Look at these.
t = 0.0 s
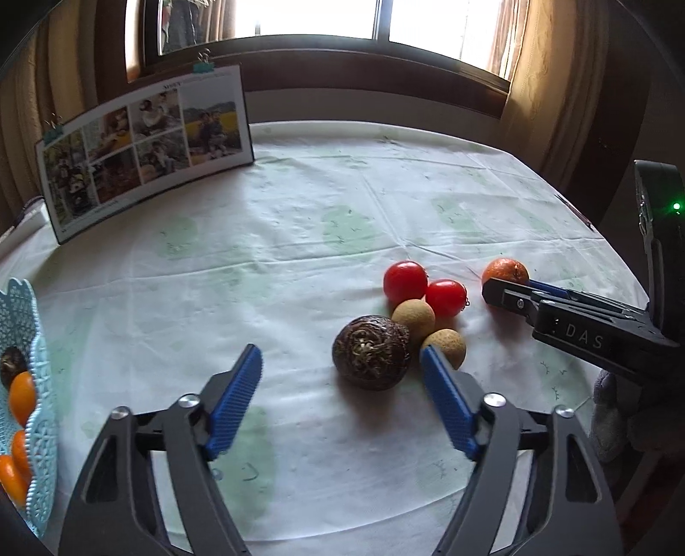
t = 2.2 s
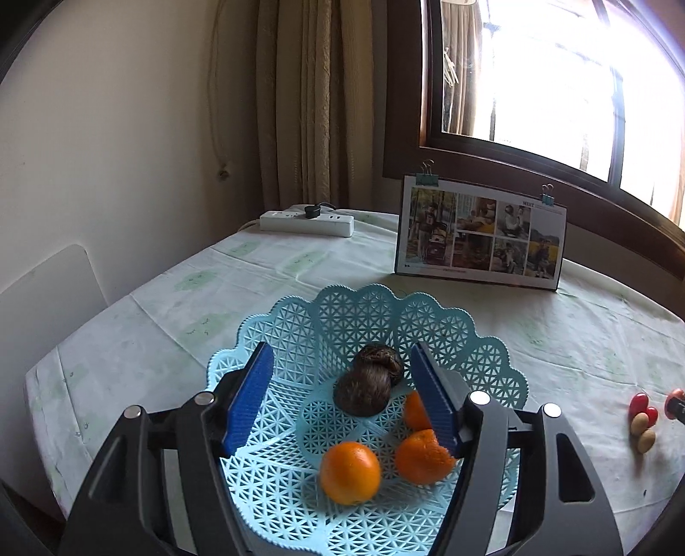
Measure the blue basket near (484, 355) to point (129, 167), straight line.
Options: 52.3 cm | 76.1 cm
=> 76.1 cm
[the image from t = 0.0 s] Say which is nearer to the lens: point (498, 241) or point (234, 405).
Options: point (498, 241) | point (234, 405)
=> point (234, 405)
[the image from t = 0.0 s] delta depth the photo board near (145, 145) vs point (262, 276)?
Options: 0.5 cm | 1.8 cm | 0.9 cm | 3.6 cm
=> 3.6 cm
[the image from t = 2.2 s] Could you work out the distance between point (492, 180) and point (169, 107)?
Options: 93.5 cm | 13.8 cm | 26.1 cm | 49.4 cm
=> 93.5 cm
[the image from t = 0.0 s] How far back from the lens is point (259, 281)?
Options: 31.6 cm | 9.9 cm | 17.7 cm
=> 17.7 cm
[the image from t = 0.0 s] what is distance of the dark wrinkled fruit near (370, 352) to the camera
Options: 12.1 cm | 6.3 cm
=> 12.1 cm
